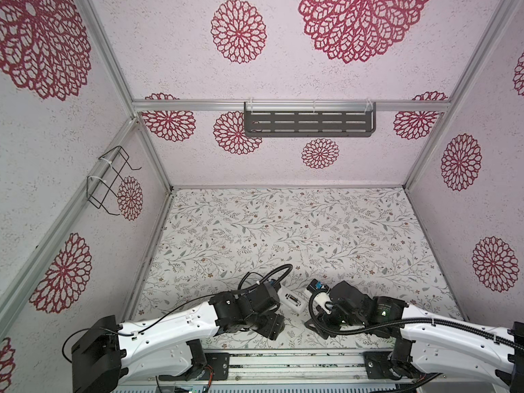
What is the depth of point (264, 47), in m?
0.81
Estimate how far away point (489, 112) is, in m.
0.81
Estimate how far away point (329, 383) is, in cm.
73.1
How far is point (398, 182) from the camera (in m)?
1.28
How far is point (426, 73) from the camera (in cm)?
88.3
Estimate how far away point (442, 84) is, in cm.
91.4
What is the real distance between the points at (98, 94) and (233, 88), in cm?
42.6
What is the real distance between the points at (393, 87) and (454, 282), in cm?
76.9
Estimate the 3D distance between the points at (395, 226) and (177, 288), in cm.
91.8
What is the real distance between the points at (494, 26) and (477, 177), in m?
0.45
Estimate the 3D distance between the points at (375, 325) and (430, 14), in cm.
89.0
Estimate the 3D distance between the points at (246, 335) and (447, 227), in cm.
86.8
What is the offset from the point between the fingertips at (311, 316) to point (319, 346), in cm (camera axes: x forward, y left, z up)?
2.3, -2.8, -10.3
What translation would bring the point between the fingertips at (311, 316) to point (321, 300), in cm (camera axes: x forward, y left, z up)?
-7.9, -1.7, 7.9
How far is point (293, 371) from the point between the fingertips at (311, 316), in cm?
16.4
